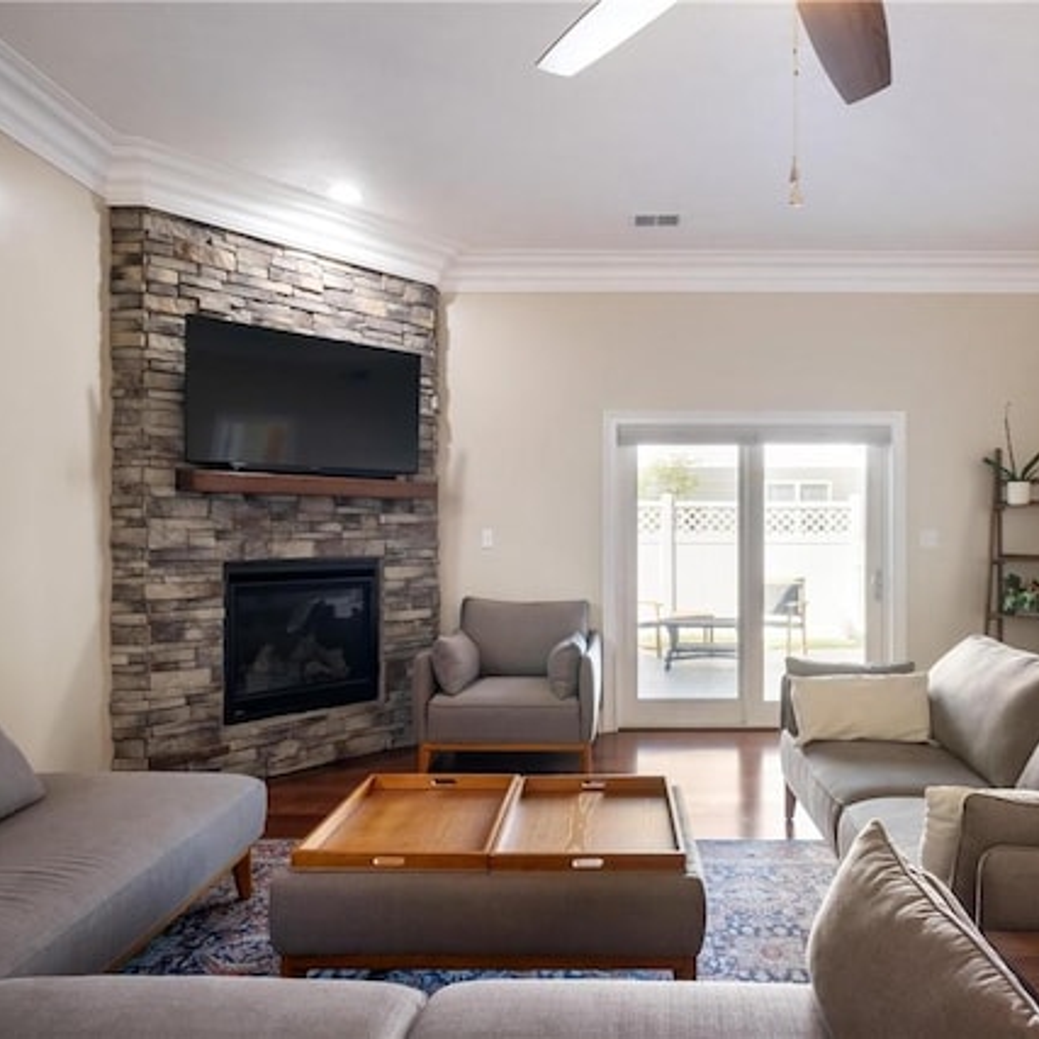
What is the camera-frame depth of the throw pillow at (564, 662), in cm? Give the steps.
Edge pixels: (575, 632), (561, 700)
True span across the view ≈ 33.6 cm
Apparent span = √((575 − 561)² + (700 − 632)²) = 69 px
Focal length ≈ 770 px
Distance from the camera = focal length × true span / apparent span = 770 × 33.6 / 69 = 375.0 cm
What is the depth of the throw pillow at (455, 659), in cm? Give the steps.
Edge pixels: (455, 631), (455, 695)
True span across the view ≈ 31.8 cm
Apparent span = 695 − 631 = 64 px
Distance from the camera = focal length × true span / apparent span = 770 × 31.8 / 64 = 382.6 cm
